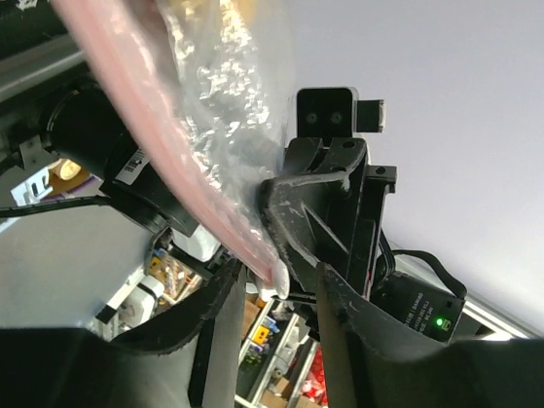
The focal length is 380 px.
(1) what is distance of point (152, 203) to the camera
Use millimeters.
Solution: The estimated depth of point (152, 203) from the camera is 261 mm.
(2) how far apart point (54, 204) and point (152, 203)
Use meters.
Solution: Straight-line distance, point (54, 204) to point (152, 203): 0.084 m.
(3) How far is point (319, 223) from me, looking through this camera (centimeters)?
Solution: Looking through the camera, point (319, 223) is about 18.0 cm away.
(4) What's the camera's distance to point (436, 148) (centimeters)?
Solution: From where the picture was taken, point (436, 148) is about 54.5 cm away.
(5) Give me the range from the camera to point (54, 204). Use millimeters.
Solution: In camera coordinates, point (54, 204) has a depth of 285 mm.
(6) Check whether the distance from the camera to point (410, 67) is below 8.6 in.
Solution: No.
